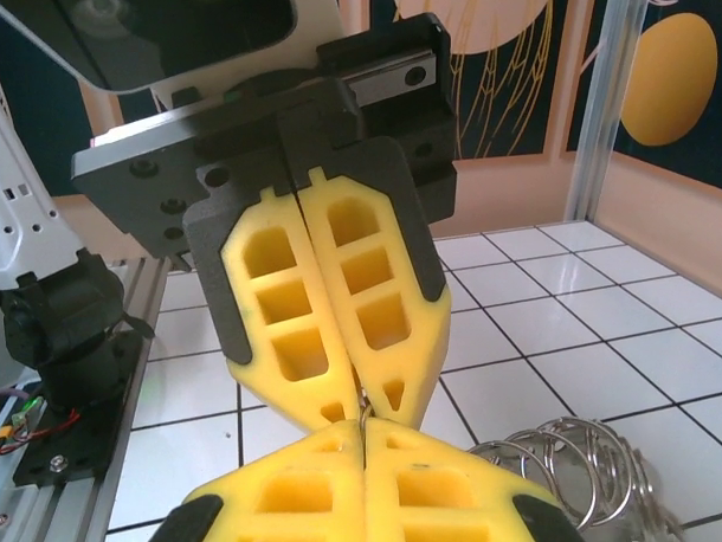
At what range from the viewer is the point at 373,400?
3.95 inches

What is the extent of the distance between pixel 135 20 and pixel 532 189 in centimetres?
83.8

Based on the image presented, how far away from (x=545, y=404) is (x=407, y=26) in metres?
0.40

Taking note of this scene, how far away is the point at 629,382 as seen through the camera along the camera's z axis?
1.523 ft

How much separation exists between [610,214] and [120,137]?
861 mm

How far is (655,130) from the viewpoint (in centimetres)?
70.9

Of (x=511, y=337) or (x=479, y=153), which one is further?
(x=479, y=153)

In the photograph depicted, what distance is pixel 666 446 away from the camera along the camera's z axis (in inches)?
15.53

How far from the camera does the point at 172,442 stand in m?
0.41

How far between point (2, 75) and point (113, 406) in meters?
0.45

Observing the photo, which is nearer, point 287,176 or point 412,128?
point 287,176

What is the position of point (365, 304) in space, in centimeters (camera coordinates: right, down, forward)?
(0.1, 0.7, 10.4)

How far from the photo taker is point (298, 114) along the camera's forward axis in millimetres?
113

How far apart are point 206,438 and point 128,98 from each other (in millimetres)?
467

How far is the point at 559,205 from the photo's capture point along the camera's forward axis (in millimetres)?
865

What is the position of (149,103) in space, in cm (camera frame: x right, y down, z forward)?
(-28.6, -22.7, 62.8)

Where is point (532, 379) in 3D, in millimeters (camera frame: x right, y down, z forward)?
(173, 109, 472)

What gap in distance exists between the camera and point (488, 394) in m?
0.46

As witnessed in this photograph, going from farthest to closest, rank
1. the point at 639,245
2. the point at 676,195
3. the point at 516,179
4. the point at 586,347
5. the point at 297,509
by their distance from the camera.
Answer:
1. the point at 516,179
2. the point at 639,245
3. the point at 676,195
4. the point at 586,347
5. the point at 297,509

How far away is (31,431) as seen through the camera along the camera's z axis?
0.41 meters

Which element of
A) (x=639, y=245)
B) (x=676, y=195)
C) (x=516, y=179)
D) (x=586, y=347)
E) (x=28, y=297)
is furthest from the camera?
(x=516, y=179)

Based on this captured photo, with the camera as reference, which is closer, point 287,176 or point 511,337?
point 287,176

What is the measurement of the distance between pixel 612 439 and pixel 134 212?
15.59 inches
